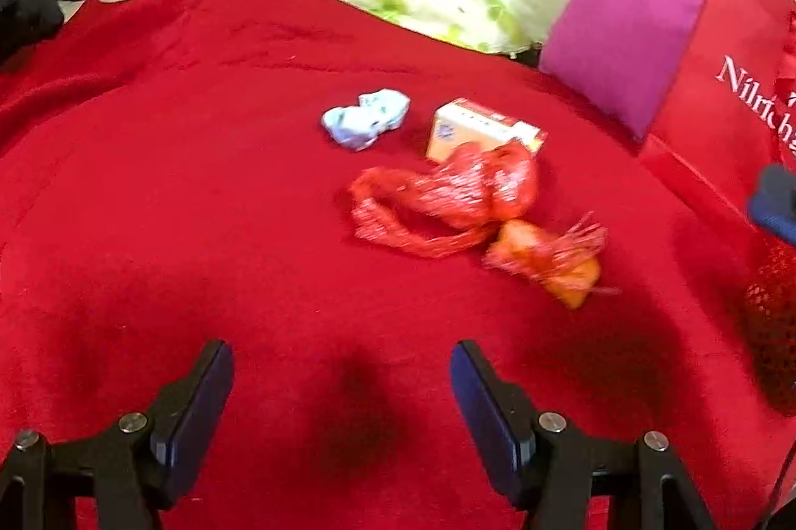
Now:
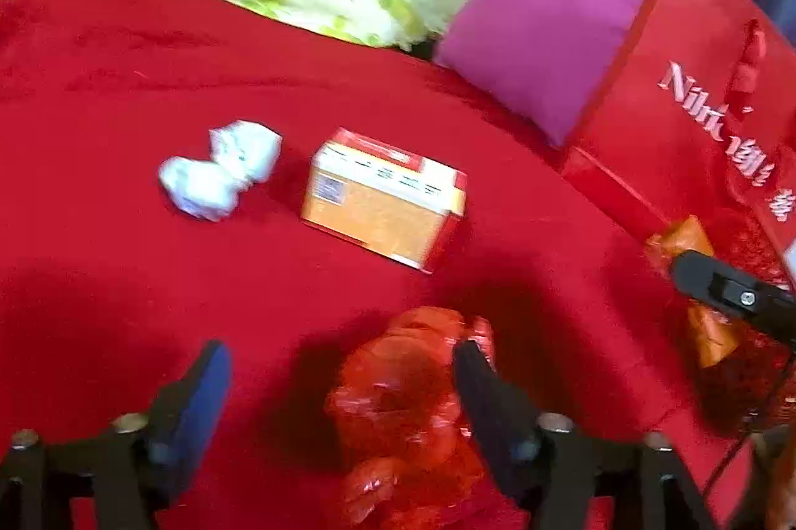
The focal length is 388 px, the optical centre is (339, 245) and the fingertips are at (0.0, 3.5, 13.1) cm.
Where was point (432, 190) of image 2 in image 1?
[519, 138]
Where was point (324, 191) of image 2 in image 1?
[440, 133]
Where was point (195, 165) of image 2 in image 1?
[348, 109]
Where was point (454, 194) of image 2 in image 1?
[535, 143]
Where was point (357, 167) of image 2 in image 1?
[464, 117]
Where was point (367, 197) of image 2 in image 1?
[471, 137]
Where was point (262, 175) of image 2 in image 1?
[395, 124]
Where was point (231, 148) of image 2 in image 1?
[374, 103]
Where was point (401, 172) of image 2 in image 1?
[496, 125]
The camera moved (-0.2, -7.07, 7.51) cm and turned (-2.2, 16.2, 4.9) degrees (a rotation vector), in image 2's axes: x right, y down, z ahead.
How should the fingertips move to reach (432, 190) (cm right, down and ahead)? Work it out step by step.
In image 1: (519, 138)
Lens distortion: too large to triangulate
Estimated depth ≈ 20.5 cm
Right of the camera ≈ 5.1 cm
Down from the camera ≈ -3.0 cm
Offset = (right, down, depth) - fingertips = (5.1, -3.0, 20.5) - (0.0, 3.5, 13.1) = (5.1, -6.5, 7.4) cm
Would closing now pinch that exact spot? no
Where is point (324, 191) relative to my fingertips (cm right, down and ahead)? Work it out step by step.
In image 1: (440, 133)
Lens distortion: too large to triangulate
Estimated depth ≈ 21.4 cm
Right of the camera = (x - centre x) * depth / focal length = (324 - 339) * 21.4 / 388 = -0.8 cm
Down from the camera = (y - centre y) * depth / focal length = (191 - 245) * 21.4 / 388 = -3.0 cm
Offset = (right, down, depth) - fingertips = (-0.8, -3.0, 21.4) - (0.0, 3.5, 13.1) = (-0.8, -6.5, 8.3) cm
Would closing now pinch that exact spot? no
